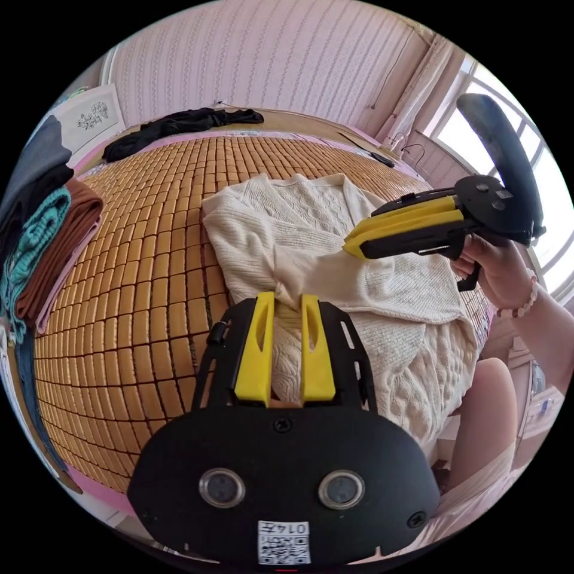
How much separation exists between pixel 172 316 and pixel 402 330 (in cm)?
28.0

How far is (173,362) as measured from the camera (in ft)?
0.450

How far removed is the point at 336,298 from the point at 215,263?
15.1 centimetres

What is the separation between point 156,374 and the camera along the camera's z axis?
0.415 ft

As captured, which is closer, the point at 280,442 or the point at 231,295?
the point at 280,442

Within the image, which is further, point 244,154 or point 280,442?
point 244,154

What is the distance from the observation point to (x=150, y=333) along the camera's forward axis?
141 mm

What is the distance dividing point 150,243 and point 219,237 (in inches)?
4.52

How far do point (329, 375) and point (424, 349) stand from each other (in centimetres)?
21.2

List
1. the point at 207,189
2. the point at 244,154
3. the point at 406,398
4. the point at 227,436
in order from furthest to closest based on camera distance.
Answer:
the point at 244,154 → the point at 207,189 → the point at 406,398 → the point at 227,436

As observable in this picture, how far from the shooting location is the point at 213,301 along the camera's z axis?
6.85 inches

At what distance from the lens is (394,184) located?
1.723 feet

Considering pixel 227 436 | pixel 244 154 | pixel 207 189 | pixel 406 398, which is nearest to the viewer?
pixel 227 436

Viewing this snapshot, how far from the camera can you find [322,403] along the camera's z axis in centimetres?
6.0

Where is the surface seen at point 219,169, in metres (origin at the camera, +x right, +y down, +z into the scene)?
(-0.155, -0.270, 0.292)

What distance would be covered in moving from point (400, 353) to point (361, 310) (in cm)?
7.6

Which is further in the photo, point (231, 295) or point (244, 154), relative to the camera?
point (244, 154)

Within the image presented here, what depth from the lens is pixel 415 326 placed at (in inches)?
7.73

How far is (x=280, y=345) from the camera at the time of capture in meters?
0.155

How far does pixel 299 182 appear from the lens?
299mm

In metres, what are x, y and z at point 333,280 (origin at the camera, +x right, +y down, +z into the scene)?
(0.048, -0.013, 0.182)

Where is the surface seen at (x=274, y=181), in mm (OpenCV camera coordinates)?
(-32, -226, 299)

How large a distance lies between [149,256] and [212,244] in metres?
0.100
